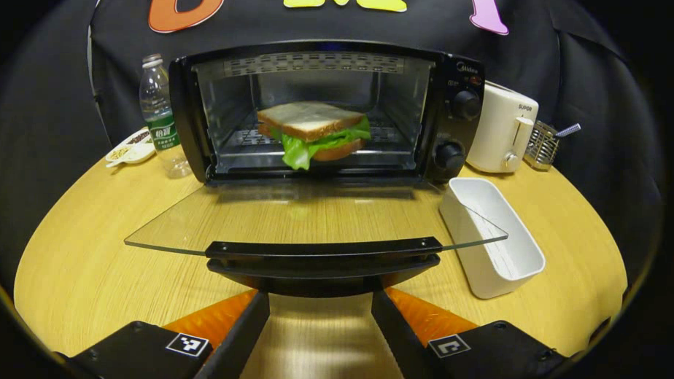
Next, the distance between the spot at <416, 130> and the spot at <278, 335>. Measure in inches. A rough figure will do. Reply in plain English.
The segment joining the spot at <416, 130> and the spot at <278, 335> has a length of 11 inches.
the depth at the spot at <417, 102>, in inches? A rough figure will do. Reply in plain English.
The spot at <417, 102> has a depth from the camera of 10 inches.
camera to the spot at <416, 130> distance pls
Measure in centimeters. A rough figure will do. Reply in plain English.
The depth of the spot at <416, 130> is 25 centimeters.
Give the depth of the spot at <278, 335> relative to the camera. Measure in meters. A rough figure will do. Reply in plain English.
From the viewpoint of this photo, the spot at <278, 335> is 0.14 meters away.
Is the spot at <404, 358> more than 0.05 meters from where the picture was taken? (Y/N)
Y
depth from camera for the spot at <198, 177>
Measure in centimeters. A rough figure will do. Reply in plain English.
The spot at <198, 177> appears at a camera distance of 25 centimeters.
